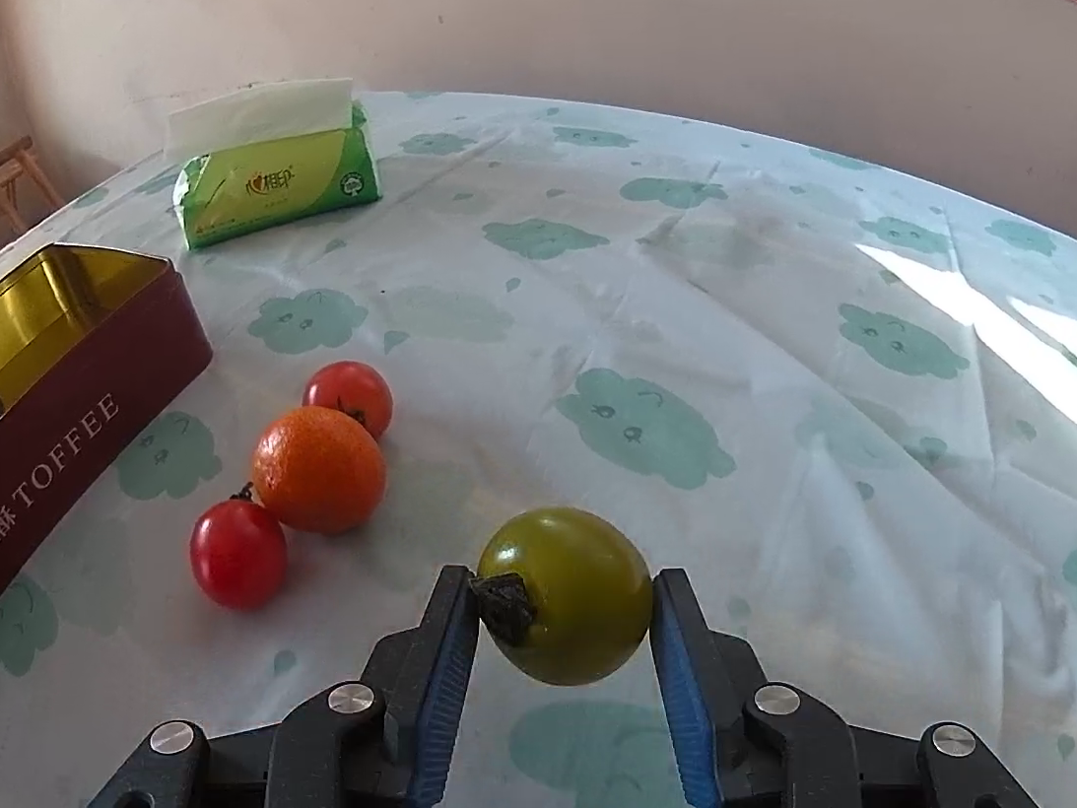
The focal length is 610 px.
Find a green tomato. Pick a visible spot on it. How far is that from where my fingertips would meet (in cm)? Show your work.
Where the fingertips would meet: at (565, 593), depth ≈ 12.9 cm
Green tomato: at (576, 610), depth ≈ 10.6 cm
Forward = object depth - fingertip depth = 10.6 - 12.9 = -2.3 cm
Right of the fingertips ≈ 0.2 cm
Down from the fingertips ≈ -0.4 cm
Total distance = √(forward² + right² + down²) = √((-2.3)² + 0.2² + (-0.4)²) = 2.3 cm
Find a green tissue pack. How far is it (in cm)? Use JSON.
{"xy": [242, 187], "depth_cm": 31.7}
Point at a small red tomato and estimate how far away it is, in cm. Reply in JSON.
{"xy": [352, 387], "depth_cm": 19.0}
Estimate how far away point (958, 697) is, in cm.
12.9
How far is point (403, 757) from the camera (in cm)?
7.1
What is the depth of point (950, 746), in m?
0.063
